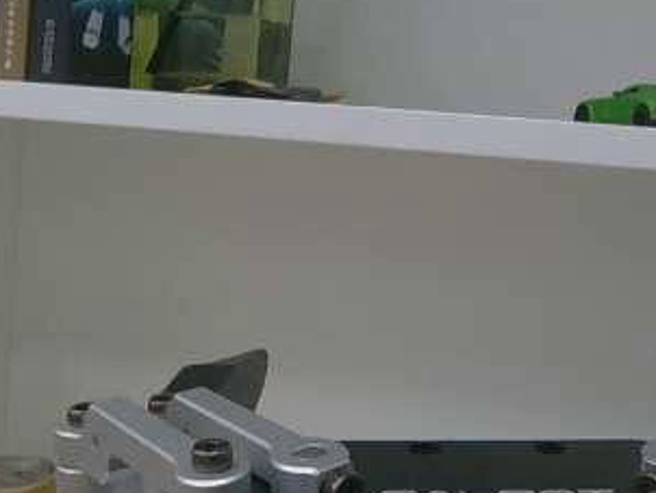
The spot at pixel [114, 33] or the spot at pixel [155, 218]: which one is nearer the camera?

spot at pixel [114, 33]

Depth estimate for the spot at pixel [298, 300], please. Give it in cm. Digits only.

65.5

please estimate depth for the spot at pixel [613, 18]
Give it in cm. Digits only.

56.4

